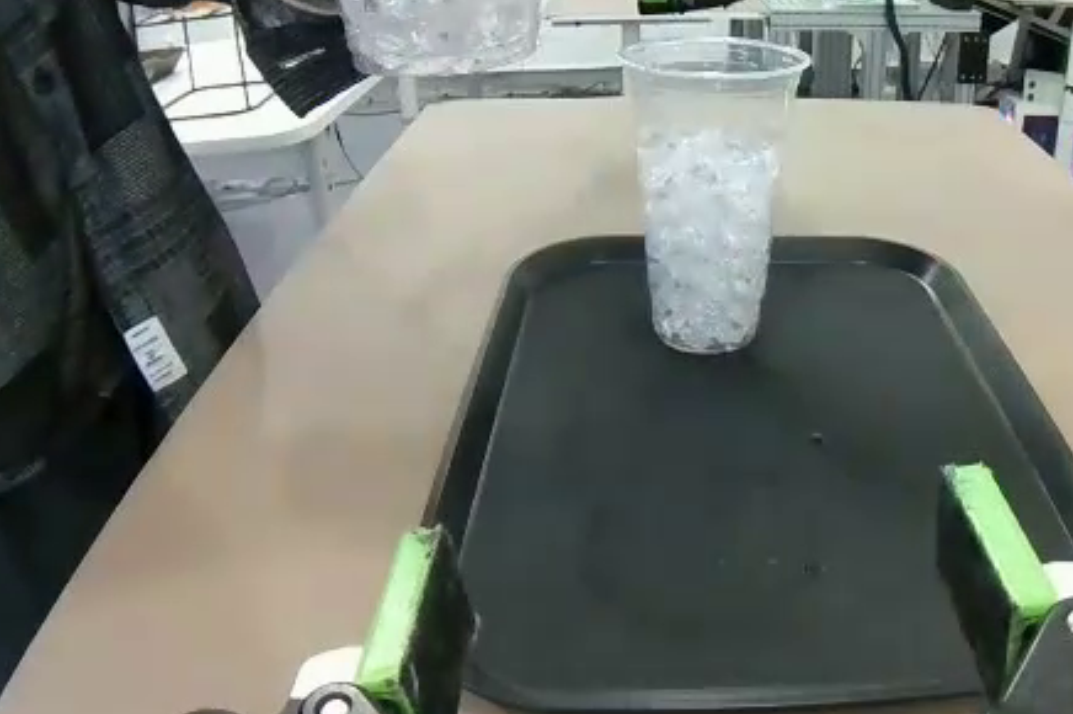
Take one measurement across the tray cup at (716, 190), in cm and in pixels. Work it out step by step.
Real size ≈ 16.3 cm
Opposite edges: (716, 38), (716, 353)
Size in pixels = 353 - 38 = 315 px
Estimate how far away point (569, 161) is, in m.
0.71
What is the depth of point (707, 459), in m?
0.38
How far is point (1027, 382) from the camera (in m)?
0.40
